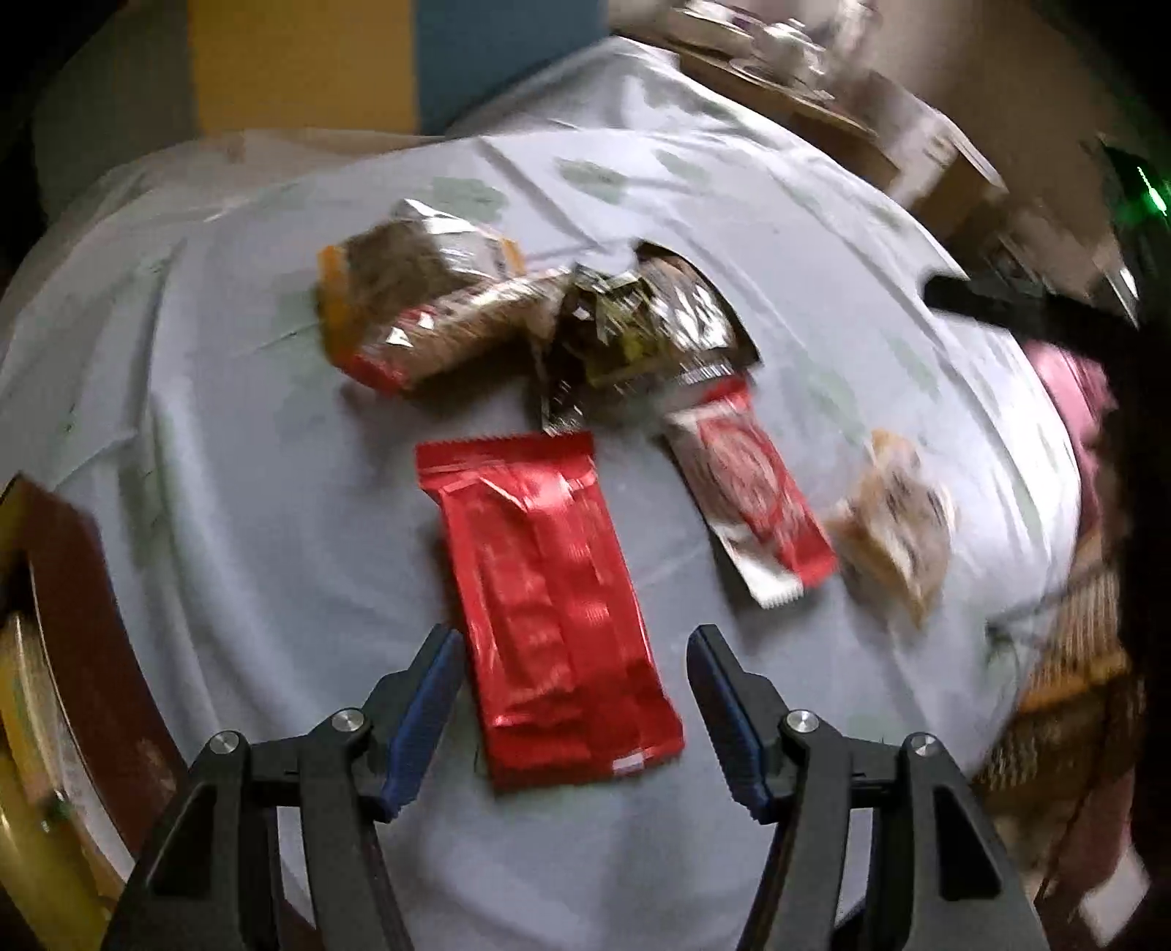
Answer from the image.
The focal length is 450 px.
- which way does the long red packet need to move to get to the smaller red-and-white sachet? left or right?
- Right
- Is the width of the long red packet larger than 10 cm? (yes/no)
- No
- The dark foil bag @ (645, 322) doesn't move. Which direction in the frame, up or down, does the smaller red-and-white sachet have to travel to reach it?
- Up
